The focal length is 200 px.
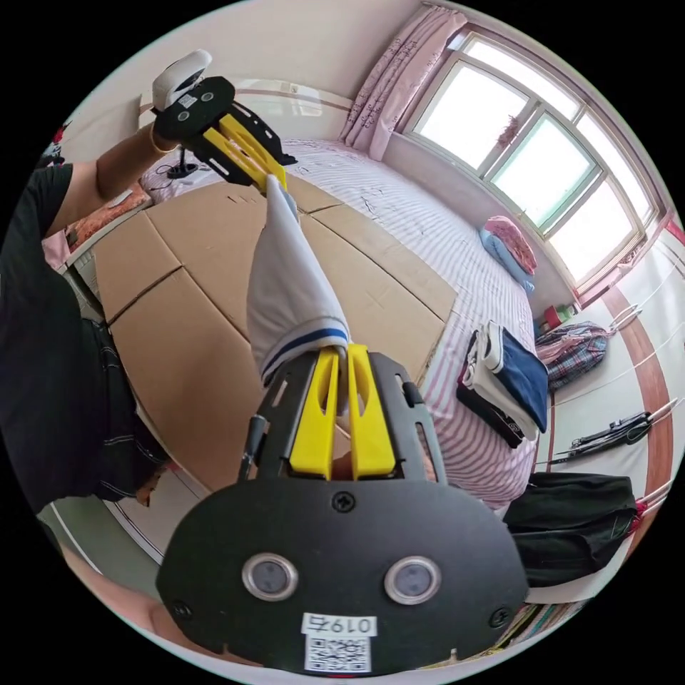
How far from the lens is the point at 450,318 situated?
75.2 cm

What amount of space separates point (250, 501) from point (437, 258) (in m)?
1.24

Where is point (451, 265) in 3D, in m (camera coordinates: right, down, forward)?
(0.640, -0.486, 1.030)

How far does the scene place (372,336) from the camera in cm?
56.7

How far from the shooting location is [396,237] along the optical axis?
96.2 centimetres

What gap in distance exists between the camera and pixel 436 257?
100.3 cm

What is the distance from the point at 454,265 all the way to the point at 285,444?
132.3 cm

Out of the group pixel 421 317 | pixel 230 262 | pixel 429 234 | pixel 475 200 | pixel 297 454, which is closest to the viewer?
pixel 297 454

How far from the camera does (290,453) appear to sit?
63 millimetres

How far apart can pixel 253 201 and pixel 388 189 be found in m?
1.23

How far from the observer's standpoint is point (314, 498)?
0.04 m

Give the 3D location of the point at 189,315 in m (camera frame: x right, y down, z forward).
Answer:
(-0.386, -0.082, 0.413)

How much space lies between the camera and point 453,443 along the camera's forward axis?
55.2cm

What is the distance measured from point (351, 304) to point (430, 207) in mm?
1689

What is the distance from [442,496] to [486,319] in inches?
44.41

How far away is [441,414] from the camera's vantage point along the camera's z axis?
0.55 meters

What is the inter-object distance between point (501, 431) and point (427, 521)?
814mm

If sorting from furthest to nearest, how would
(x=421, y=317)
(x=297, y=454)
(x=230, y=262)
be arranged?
(x=421, y=317)
(x=230, y=262)
(x=297, y=454)

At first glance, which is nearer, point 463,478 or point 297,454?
point 297,454

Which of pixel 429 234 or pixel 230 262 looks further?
pixel 429 234

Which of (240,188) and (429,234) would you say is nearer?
(240,188)

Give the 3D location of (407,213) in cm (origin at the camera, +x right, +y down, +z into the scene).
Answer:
(45.5, -95.6, 120.2)

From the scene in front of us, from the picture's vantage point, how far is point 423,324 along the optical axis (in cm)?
66.5
